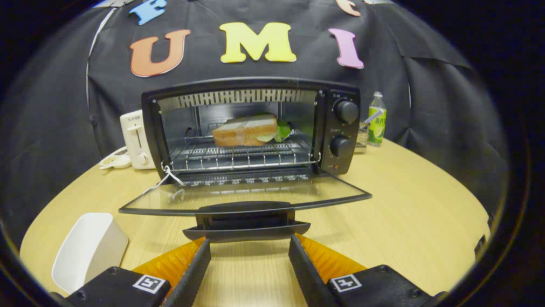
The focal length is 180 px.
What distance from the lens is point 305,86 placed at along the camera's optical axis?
23.3 centimetres

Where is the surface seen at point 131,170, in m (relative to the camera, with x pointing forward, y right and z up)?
(0.357, -0.367, -0.039)

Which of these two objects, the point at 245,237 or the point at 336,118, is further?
the point at 336,118

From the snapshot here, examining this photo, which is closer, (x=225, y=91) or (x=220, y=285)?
(x=220, y=285)

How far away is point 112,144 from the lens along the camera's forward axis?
67.0 cm

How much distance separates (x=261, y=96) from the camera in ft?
0.813

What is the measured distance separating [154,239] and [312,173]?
262 millimetres

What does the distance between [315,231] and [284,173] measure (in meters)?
0.125

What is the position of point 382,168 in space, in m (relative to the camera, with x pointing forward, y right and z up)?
(0.376, 0.273, -0.030)

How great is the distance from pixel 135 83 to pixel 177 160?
2.512 ft

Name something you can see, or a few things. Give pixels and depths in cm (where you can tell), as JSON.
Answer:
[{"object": "white dish", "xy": [87, 250]}, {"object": "black toaster oven", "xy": [338, 131], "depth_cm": 26.8}, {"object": "sandwich", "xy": [246, 129], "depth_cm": 26.3}, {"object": "wire rack", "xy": [240, 155]}, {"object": "green drink bottle", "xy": [379, 122], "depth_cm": 49.2}, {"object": "white pop-up toaster", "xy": [136, 138], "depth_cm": 30.9}]

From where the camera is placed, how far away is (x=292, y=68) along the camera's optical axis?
774 millimetres

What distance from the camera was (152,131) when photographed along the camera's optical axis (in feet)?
0.708

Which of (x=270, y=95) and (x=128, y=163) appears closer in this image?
(x=270, y=95)

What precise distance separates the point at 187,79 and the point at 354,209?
84.8 cm

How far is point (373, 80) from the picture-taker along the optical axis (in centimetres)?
83.1

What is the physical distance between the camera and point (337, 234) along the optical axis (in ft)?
0.577

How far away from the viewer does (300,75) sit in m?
0.786
